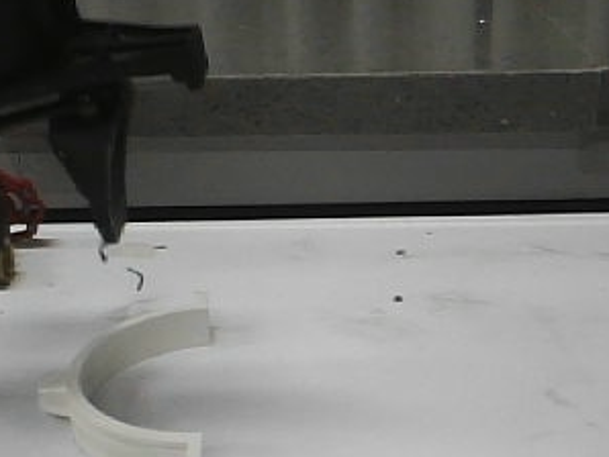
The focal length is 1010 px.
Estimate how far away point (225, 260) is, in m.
0.604
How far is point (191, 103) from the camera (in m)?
0.621
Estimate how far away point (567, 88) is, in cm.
61.6
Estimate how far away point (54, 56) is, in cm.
36.8
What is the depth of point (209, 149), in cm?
65.0
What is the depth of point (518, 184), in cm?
66.0
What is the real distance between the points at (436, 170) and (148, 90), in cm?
19.0
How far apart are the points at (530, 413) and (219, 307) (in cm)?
18.7
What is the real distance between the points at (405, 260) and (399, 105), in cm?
9.9
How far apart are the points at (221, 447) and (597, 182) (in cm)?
35.2
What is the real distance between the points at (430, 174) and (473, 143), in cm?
3.4
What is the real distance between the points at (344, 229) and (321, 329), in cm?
14.1
